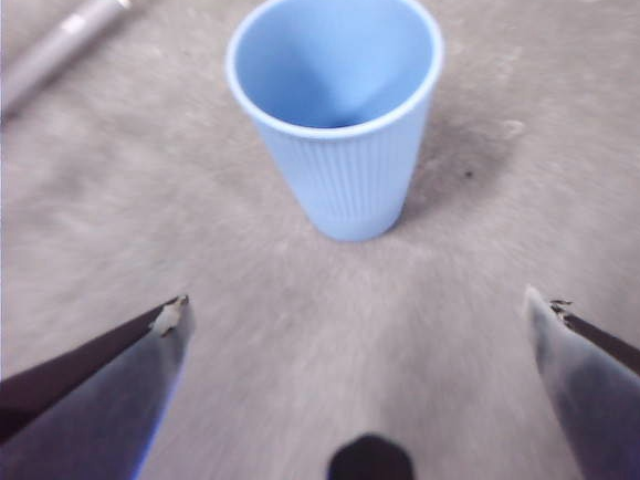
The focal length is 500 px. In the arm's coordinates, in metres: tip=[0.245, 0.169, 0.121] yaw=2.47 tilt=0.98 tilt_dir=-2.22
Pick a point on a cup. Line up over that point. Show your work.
Cup: pixel (335, 62)
Spot straight below the gripper: (367, 411)
Gap right in the image ≈ -0.014 m
Gap up in the image ≈ 0.135 m
Image right, in the arm's axes = (cos(yaw), sin(yaw)) = (cos(2.47), sin(2.47)) = (-0.783, 0.622)
Image up, in the arm's axes = (-sin(yaw), cos(yaw)) = (-0.622, -0.783)
Move = gap right × image right + gap up × image up = -0.014 × (-0.783, 0.622) + 0.135 × (-0.622, -0.783) = (-0.073, -0.114) m
Goal = tip + move = (0.245, 0.169) + (-0.073, -0.114) = (0.172, 0.055) m
Length of the move = √((-0.073)² + (-0.114)²) = 0.135 m
Lined up before the move (within 0.02 m)? 0.135 ≥ 0.02, so no
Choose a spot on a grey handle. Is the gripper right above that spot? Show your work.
Grey handle: pixel (104, 9)
Spot straight below the gripper: (367, 411)
Gap right in the image ≈ -0.183 m
Gap up in the image ≈ 0.263 m
Image right, in the arm's axes = (cos(yaw), sin(yaw)) = (cos(2.47), sin(2.47)) = (-0.783, 0.622)
Image up, in the arm's axes = (-sin(yaw), cos(yaw)) = (-0.622, -0.783)
Move = gap right × image right + gap up × image up = -0.183 × (-0.783, 0.622) + 0.263 × (-0.622, -0.783) = (-0.020, -0.320) m
Goal = tip + move = (0.245, 0.169) + (-0.020, -0.320) = (0.225, -0.151) m
Length of the move = √((-0.020)² + (-0.320)²) = 0.321 m
Lined up (within 0.02 m)? 0.321 ≥ 0.02, so no
